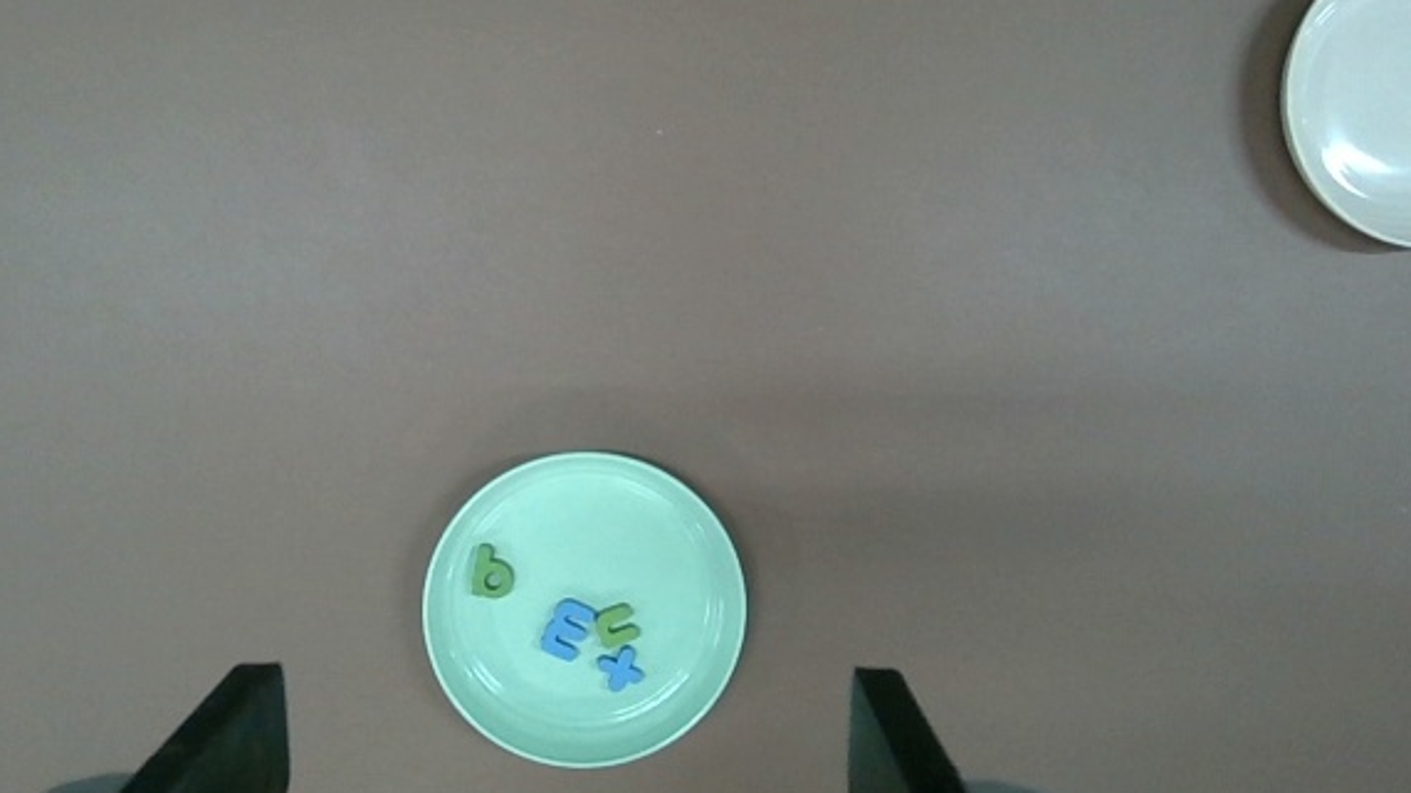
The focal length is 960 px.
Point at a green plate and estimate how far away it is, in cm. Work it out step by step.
Location: (670, 515)
Edges: (423, 611), (747, 611)
Size in the image = 747 - 423 = 324 px
Real size ~ 20.1 cm
Distance = focal length * real size / size in the image = 960 * 20.1 / 324 = 59.6 cm
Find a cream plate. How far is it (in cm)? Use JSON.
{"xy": [1362, 92], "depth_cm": 61.7}
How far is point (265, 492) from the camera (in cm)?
60.6
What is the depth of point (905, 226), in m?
0.617
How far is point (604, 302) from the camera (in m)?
0.610
